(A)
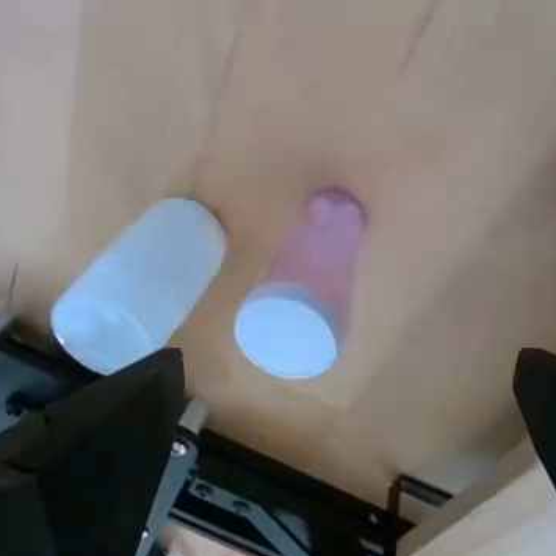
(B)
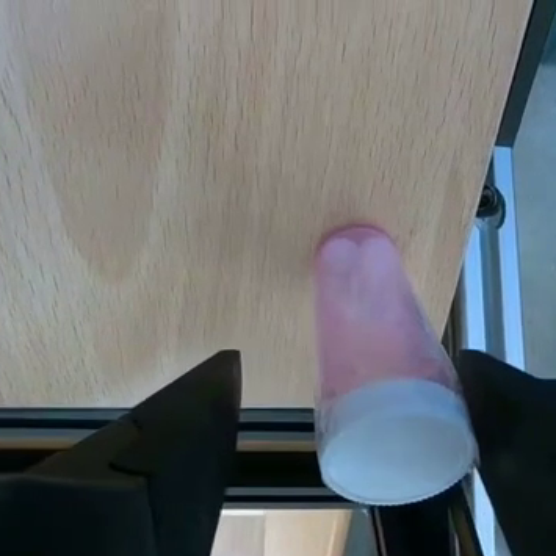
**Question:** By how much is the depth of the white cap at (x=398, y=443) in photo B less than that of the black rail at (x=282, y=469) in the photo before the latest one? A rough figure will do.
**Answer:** 187 mm

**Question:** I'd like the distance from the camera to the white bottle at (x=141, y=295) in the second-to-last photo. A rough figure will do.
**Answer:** ~146 mm

